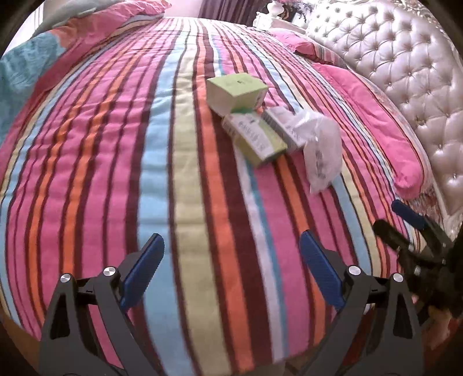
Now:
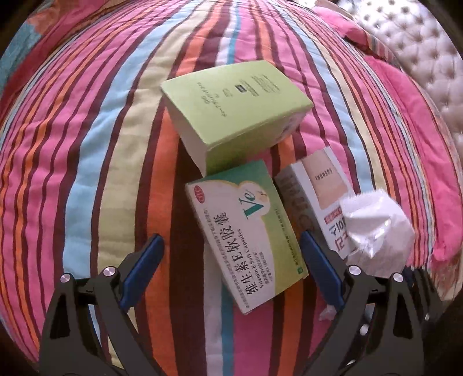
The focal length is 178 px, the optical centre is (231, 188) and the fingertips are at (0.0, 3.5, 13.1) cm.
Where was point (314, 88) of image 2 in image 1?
[271, 87]
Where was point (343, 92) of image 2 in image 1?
[290, 88]
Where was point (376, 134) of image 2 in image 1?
[316, 108]
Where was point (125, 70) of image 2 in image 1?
[163, 78]
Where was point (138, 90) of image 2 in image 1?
[177, 89]
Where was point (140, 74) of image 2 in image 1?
[175, 81]
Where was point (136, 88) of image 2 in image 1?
[175, 88]
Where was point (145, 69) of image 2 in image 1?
[177, 79]
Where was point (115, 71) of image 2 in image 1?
[156, 78]
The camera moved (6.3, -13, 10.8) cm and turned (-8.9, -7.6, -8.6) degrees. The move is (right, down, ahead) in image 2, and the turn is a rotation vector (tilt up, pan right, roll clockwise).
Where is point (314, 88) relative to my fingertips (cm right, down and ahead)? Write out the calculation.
In image 1: (271, 87)
Lens distortion: too large to triangulate
Depth ≈ 19.1 cm
Right of the camera ≈ 11.0 cm
Down from the camera ≈ -13.4 cm
Offset = (right, down, depth) - fingertips = (11.0, -13.4, 19.1) - (0.0, 3.5, 13.1) = (11.0, -16.9, 6.0) cm
Is that point where the fingertips would close? no
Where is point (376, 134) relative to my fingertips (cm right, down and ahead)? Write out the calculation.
In image 1: (316, 108)
Lens distortion: too large to triangulate
Depth ≈ 20.0 cm
Right of the camera ≈ 22.6 cm
Down from the camera ≈ -8.4 cm
Offset = (right, down, depth) - fingertips = (22.6, -8.4, 20.0) - (0.0, 3.5, 13.1) = (22.6, -11.9, 6.9) cm
Is that point where the fingertips would close? no
